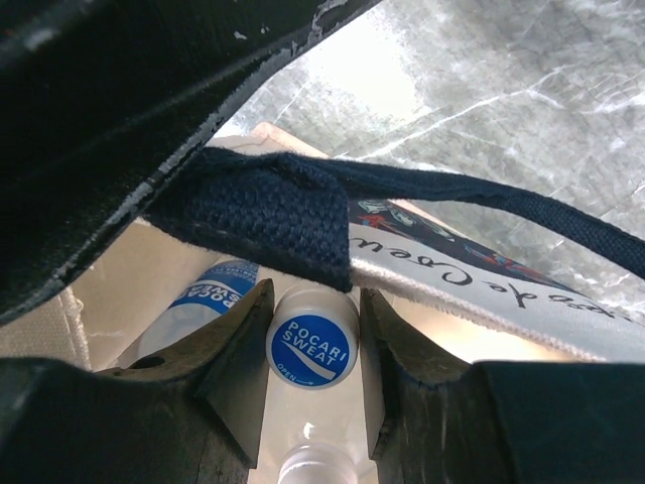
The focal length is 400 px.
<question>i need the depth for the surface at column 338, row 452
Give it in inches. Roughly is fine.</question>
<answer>6 inches.</answer>
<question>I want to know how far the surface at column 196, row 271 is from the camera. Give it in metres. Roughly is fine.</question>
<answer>0.19 metres.</answer>
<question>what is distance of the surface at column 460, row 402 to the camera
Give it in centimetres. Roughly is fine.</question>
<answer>3 centimetres.</answer>
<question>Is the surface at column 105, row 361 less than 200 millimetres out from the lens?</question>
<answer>Yes.</answer>
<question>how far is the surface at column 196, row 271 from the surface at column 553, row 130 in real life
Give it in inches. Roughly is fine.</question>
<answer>11 inches.</answer>
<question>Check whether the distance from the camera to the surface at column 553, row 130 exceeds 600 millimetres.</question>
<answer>No.</answer>
